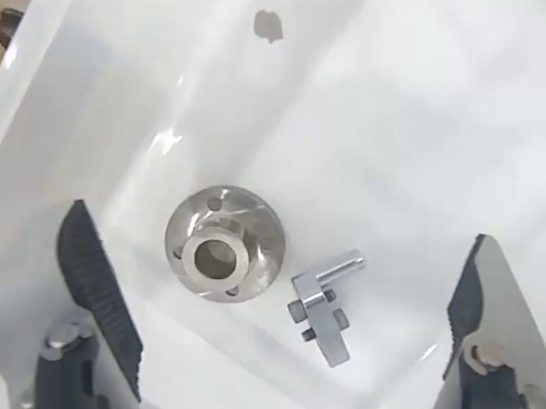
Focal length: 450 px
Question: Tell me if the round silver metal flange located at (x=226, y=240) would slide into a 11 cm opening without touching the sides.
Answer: Yes

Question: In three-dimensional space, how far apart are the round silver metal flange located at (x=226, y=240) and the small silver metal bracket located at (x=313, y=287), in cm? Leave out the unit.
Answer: 5

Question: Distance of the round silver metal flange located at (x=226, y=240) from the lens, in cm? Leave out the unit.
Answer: 18

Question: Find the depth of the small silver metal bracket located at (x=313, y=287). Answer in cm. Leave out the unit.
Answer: 20

